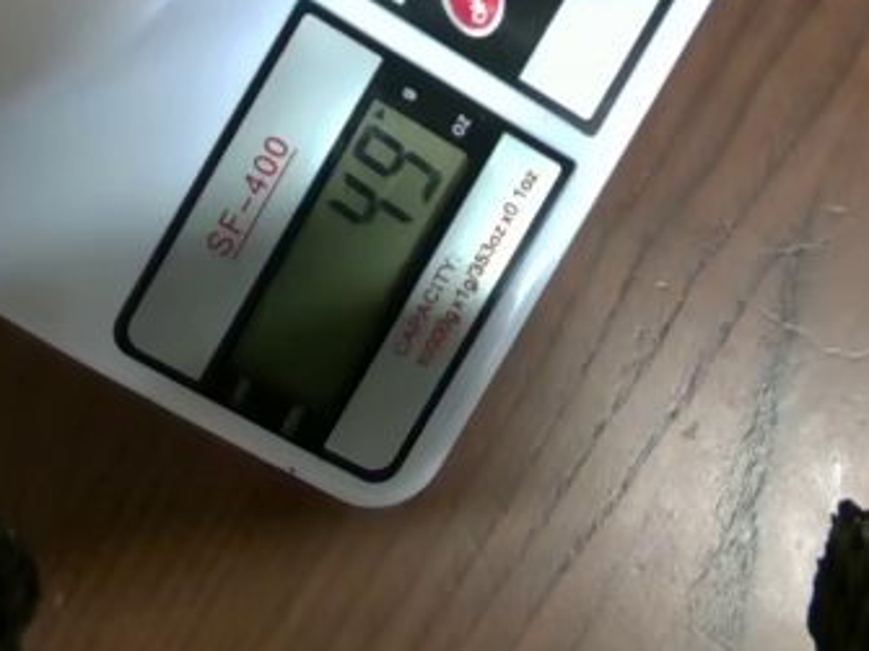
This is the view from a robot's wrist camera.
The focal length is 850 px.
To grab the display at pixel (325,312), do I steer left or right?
left
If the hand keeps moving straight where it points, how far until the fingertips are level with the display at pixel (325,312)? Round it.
About 0.06 m along the axis.
